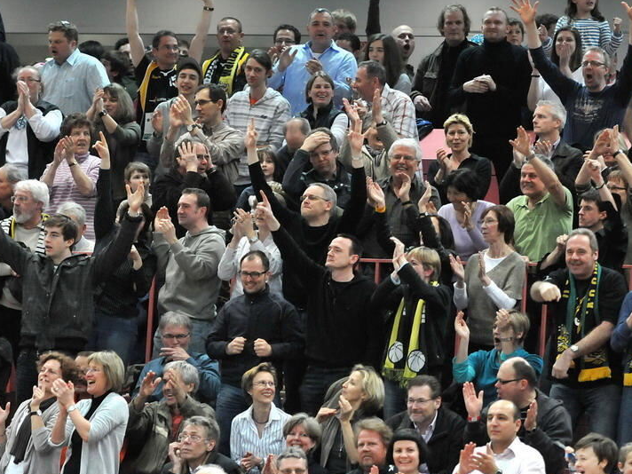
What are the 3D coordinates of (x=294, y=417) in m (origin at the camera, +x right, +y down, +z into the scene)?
(-0.12, 0.99, 17.46)

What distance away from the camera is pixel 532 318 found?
798 inches

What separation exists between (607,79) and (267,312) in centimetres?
579

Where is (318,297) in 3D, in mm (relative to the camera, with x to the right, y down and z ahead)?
(14, 372, 19451)

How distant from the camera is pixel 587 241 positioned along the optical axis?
18733mm

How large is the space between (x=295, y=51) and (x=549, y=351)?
7.71 metres

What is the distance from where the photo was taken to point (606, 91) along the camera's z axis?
23537 mm

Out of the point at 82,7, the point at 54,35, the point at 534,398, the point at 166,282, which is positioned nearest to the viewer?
the point at 534,398

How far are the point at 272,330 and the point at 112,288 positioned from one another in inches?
61.8

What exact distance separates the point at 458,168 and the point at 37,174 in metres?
3.64

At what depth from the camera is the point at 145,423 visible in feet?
59.6

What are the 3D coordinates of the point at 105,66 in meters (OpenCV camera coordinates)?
(-1.83, -1.48, 27.53)

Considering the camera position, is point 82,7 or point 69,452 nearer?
point 69,452

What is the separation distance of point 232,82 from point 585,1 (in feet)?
9.94

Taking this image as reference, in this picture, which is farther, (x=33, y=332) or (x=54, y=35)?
(x=54, y=35)

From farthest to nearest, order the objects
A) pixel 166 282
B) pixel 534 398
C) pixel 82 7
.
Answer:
pixel 82 7 > pixel 166 282 > pixel 534 398

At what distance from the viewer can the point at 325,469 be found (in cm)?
1765

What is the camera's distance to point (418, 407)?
686 inches

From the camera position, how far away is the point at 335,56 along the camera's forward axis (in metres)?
25.8

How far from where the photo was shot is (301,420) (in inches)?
682

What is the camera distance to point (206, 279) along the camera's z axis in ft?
67.3

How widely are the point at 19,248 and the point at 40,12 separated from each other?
698 inches
